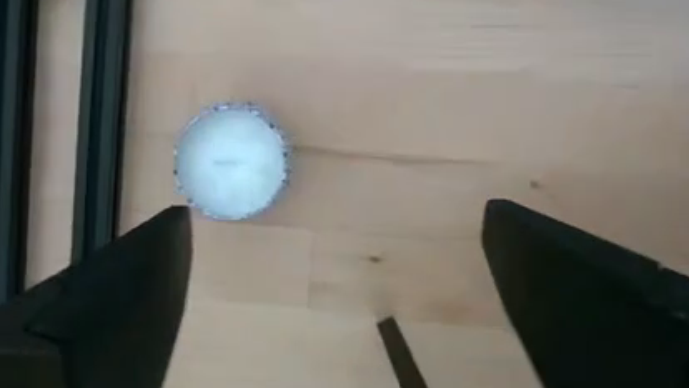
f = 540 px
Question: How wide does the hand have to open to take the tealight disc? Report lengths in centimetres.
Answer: 5.7 centimeters

